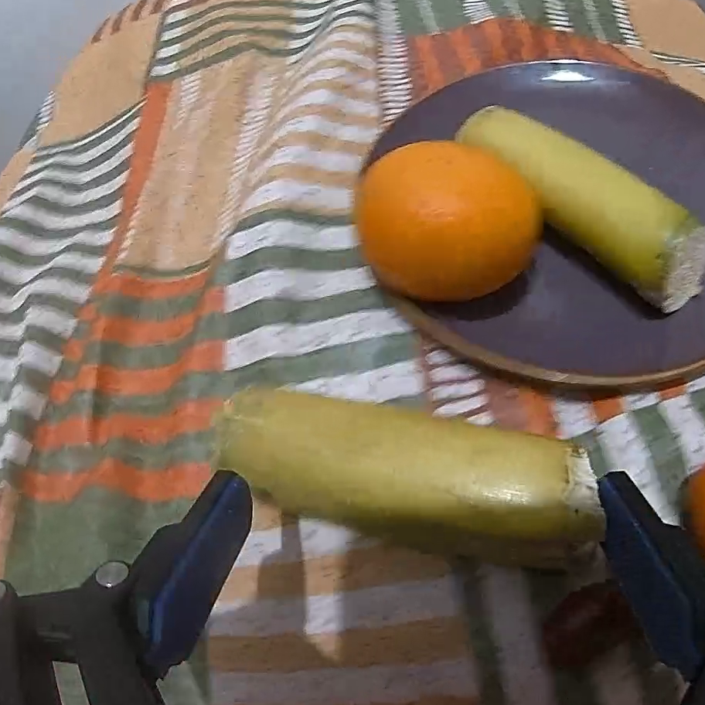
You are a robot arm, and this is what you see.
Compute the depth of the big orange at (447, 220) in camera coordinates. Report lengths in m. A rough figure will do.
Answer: 0.14 metres.
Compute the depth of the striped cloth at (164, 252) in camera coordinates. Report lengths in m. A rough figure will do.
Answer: 0.21 metres.
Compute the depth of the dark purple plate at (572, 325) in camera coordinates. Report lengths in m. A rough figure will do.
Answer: 0.16 metres.
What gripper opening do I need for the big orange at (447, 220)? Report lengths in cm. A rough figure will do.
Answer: 6 centimetres.
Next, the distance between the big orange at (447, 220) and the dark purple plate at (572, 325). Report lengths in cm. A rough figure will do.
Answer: 6 centimetres.
